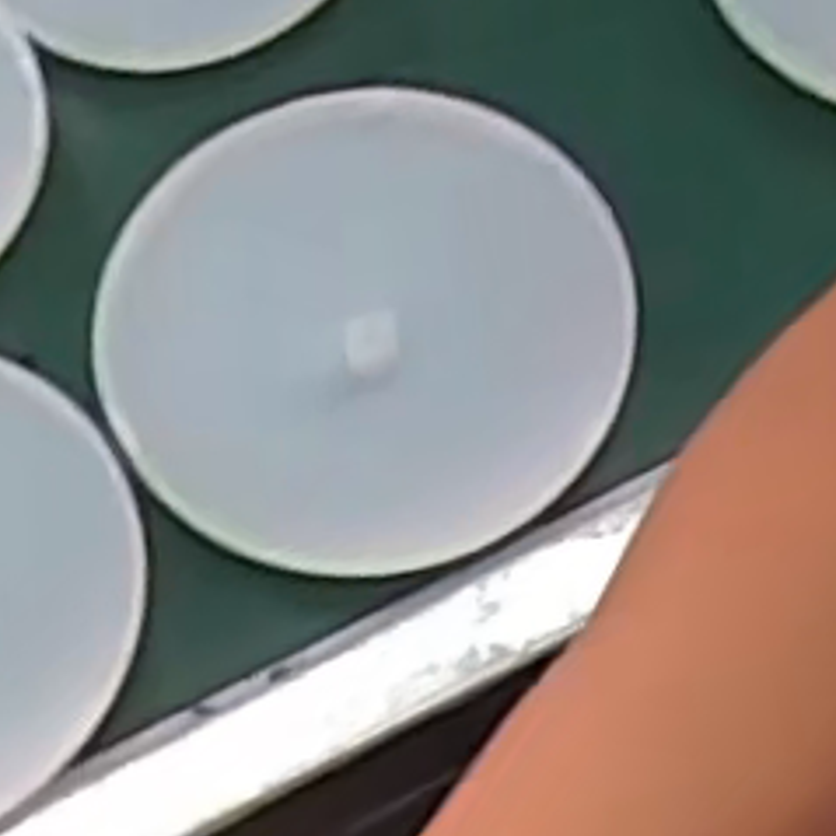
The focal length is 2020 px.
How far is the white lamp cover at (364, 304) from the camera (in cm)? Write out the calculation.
Edge pixels: (90, 334), (637, 334)
Real size ≈ 11.8 cm
Apparent size = 637 - 90 = 547 px
Distance from the camera = focal length * real size / apparent size = 2020 * 11.8 / 547 = 43.6 cm
